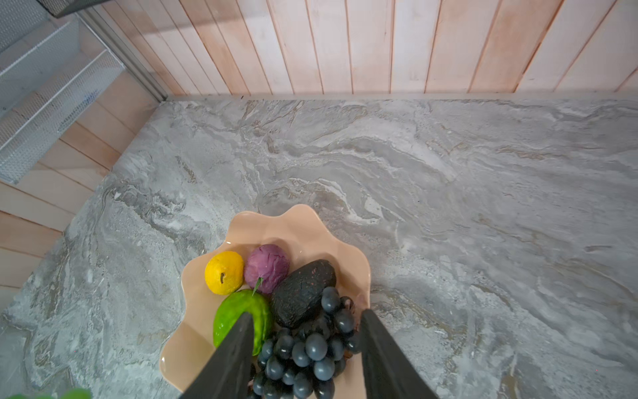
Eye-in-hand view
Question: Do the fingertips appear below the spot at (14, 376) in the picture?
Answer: No.

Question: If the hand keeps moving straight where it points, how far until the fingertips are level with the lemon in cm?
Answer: About 14.0 centimetres, forward only.

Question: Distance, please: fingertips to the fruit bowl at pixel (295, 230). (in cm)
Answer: 21.3 centimetres away.

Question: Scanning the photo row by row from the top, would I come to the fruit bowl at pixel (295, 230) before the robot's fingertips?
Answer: Yes.

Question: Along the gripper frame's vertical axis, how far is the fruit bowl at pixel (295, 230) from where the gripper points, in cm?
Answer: You'd move 9.1 centimetres down.

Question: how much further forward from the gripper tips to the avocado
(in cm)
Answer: 11.0 centimetres.

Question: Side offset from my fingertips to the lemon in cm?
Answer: Probably 9.2 centimetres left.

